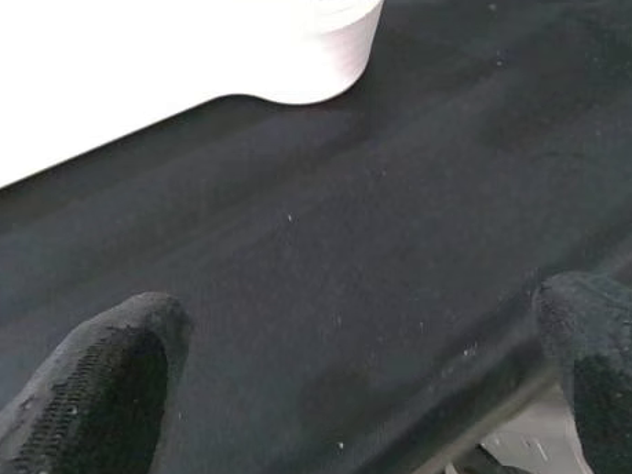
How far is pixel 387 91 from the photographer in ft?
0.826

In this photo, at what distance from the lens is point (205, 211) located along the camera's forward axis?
0.722 feet

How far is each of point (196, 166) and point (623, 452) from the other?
0.615 feet

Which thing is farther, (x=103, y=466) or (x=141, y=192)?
(x=141, y=192)

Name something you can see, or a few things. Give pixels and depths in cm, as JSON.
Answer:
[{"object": "ribbed corner socket", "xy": [321, 26], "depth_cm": 20.2}]

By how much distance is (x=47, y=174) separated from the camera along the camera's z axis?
224 millimetres

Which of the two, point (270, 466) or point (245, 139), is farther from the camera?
point (245, 139)

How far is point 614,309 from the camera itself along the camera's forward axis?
8.0 cm

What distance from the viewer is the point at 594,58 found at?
0.268 meters

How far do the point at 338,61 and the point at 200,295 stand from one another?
10.6cm

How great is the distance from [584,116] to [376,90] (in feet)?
0.310

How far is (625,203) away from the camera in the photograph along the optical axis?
22.9 cm

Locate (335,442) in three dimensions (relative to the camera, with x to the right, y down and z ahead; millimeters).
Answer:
(6, 69, 185)

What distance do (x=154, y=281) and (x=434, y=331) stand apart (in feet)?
0.341

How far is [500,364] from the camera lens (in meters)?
0.197

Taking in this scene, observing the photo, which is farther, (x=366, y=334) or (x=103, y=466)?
(x=366, y=334)

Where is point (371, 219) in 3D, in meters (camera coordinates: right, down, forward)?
(0.022, -0.007, 0.222)

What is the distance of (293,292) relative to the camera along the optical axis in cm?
20.7
